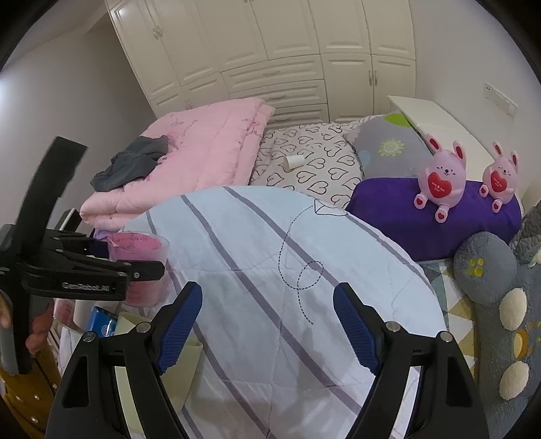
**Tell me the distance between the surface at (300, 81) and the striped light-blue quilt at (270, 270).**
The vector from the surface at (300, 81) to the striped light-blue quilt at (270, 270) has a length of 1687 mm.

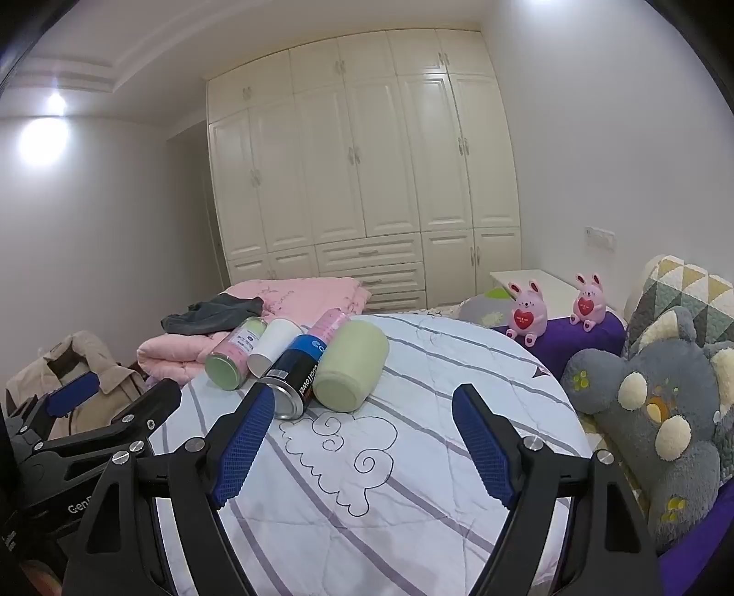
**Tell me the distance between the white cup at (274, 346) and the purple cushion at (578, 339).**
The vector from the white cup at (274, 346) to the purple cushion at (578, 339) has a length of 770 mm.

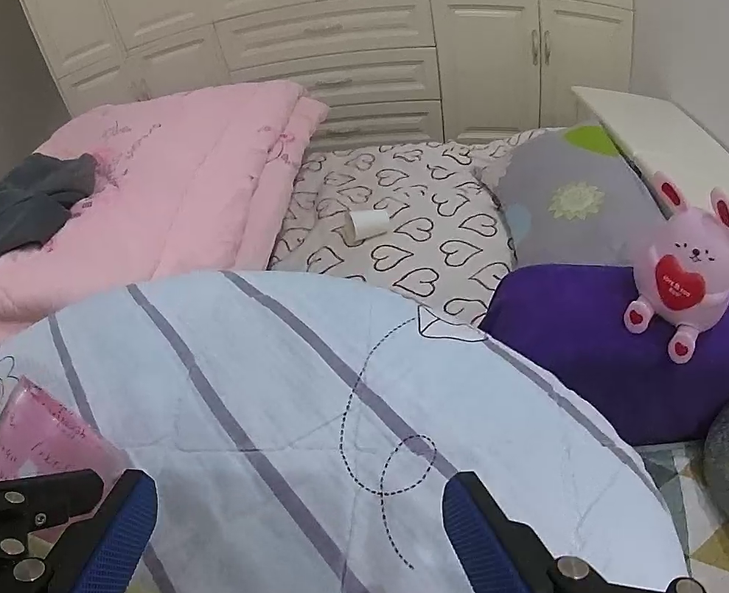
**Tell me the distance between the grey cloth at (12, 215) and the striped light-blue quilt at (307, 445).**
The vector from the grey cloth at (12, 215) to the striped light-blue quilt at (307, 445) has a length of 888 mm.

